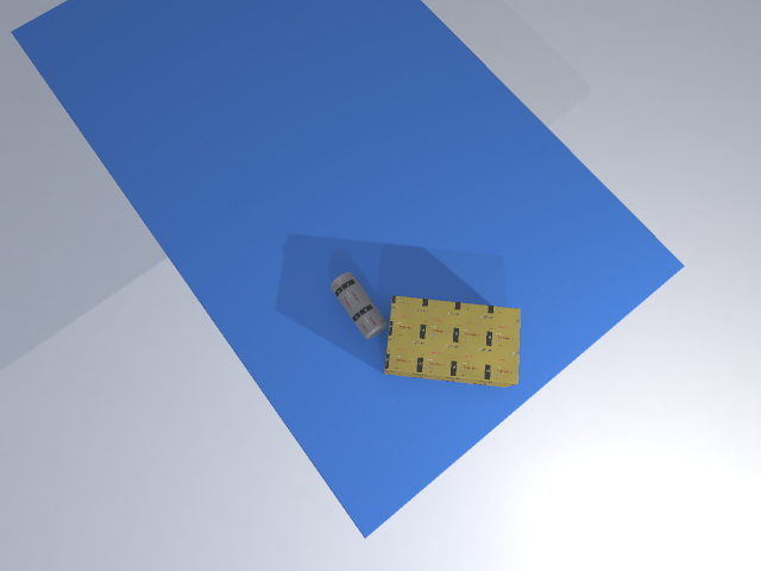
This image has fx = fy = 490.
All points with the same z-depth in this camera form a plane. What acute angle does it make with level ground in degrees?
16°
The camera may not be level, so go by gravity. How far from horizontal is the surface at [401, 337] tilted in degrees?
0°
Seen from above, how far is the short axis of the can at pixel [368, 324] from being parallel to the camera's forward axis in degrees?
55°
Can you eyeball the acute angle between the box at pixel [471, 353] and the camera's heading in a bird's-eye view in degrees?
83°
